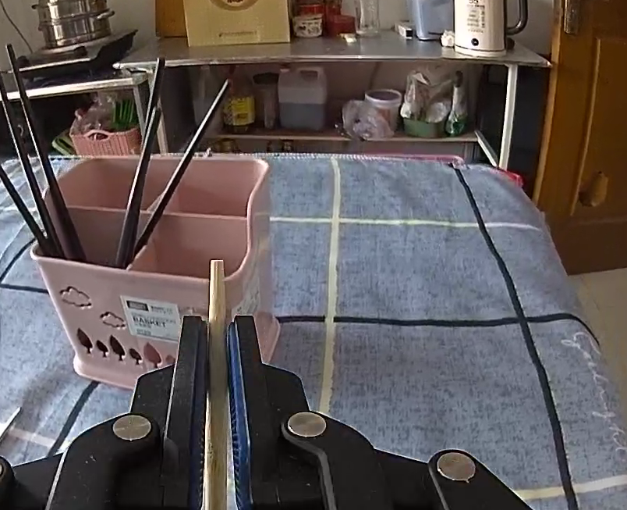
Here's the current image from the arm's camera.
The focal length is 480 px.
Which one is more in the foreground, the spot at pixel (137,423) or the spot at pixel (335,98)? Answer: spot at pixel (137,423)
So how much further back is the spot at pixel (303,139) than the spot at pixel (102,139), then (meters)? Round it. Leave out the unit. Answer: 0.3
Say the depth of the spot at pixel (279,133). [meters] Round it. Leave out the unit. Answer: 1.6
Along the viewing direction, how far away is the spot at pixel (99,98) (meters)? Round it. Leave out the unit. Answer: 1.3
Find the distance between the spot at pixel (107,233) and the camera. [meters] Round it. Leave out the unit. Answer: 0.3
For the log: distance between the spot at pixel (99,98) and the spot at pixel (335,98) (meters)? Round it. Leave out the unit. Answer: 0.8
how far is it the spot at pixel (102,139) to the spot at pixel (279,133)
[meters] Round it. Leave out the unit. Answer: 0.6
